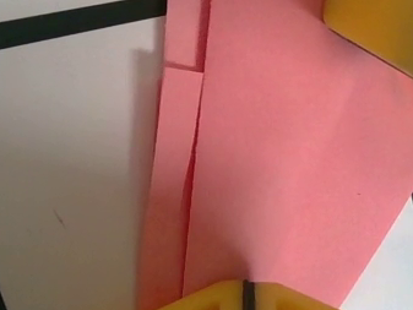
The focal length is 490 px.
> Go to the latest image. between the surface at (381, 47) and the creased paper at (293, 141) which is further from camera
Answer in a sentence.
Comparing the surface at (381, 47) with the creased paper at (293, 141), the object at greater depth is the creased paper at (293, 141).
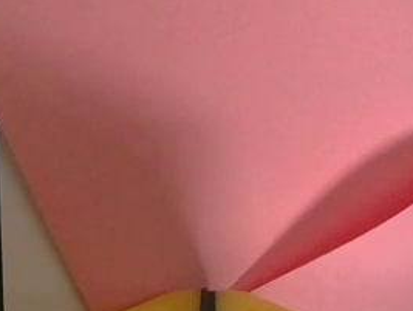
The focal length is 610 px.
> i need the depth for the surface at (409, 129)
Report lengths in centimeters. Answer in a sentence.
The image puts the surface at (409, 129) at a depth of 11.8 cm.
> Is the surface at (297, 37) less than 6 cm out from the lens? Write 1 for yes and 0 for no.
0
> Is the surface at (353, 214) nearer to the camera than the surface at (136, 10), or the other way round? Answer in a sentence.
Checking the surface at (136, 10) against the surface at (353, 214), the one with less depth is the surface at (136, 10).
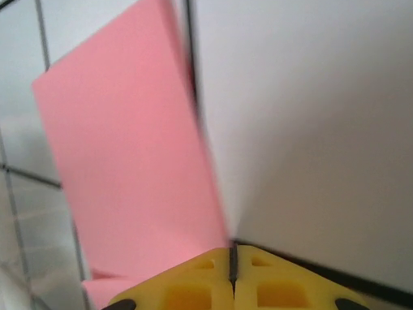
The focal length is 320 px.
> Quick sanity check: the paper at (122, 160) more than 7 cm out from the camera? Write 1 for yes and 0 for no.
1
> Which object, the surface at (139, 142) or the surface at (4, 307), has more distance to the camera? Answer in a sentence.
Of the surface at (139, 142) and the surface at (4, 307), the one farther from the camera is the surface at (4, 307).
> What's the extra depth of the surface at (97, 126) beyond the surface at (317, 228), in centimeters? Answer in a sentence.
In this image, the surface at (97, 126) is behind the surface at (317, 228) by roughly 6.0 cm.
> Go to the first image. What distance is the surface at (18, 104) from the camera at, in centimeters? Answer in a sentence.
The surface at (18, 104) is at a depth of 7.7 cm.
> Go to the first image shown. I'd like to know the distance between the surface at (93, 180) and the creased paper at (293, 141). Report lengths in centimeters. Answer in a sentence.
The distance from the surface at (93, 180) to the creased paper at (293, 141) is 3.9 cm.
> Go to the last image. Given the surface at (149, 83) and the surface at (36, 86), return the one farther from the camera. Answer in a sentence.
Looking at the surface at (149, 83) and the surface at (36, 86), the one further back is the surface at (36, 86).
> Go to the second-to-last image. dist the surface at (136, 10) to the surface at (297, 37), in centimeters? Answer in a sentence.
As the crow flies, the surface at (136, 10) to the surface at (297, 37) is 3.0 cm.
